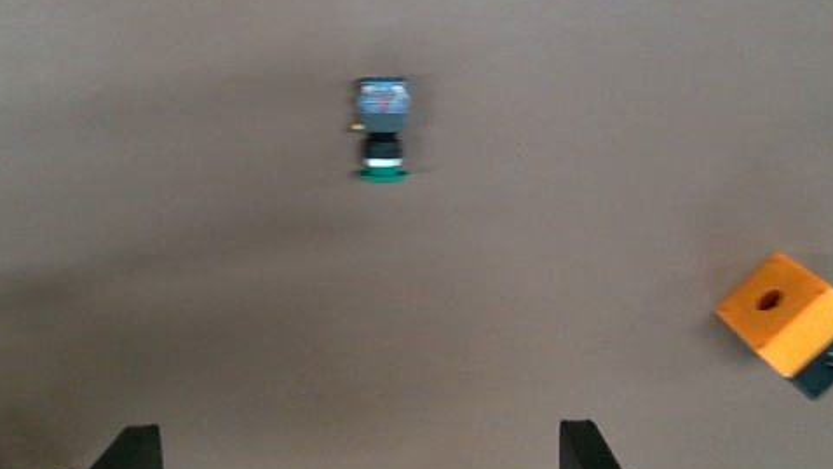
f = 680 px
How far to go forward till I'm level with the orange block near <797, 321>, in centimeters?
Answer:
32.0
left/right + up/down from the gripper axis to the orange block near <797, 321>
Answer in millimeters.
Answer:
right: 302, down: 77
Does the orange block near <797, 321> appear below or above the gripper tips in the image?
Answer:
above
